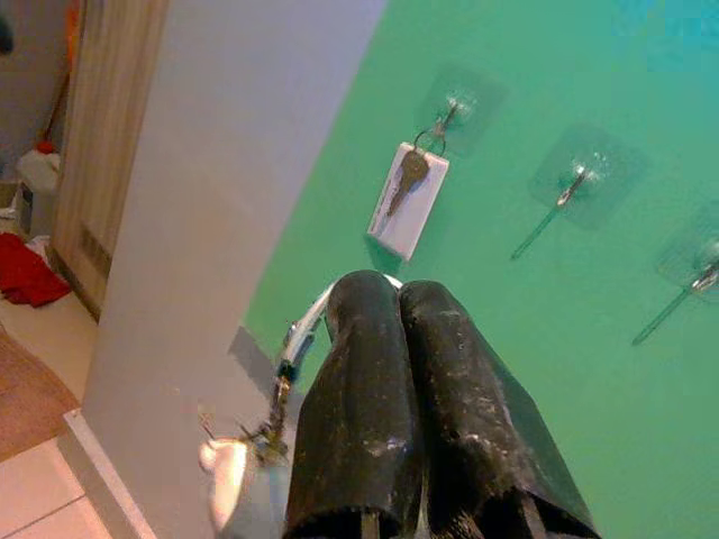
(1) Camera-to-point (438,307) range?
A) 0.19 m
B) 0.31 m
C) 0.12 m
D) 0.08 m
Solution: D) 0.08 m
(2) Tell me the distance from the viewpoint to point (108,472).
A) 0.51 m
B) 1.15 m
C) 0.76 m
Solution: C) 0.76 m
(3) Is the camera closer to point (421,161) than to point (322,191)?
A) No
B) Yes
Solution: B) Yes
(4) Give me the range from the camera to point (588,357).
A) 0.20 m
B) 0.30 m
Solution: B) 0.30 m
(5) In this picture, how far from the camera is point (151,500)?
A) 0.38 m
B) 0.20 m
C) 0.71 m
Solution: C) 0.71 m
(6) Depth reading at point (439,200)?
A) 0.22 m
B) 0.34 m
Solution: B) 0.34 m
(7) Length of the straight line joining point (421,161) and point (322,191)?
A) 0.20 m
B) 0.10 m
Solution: B) 0.10 m
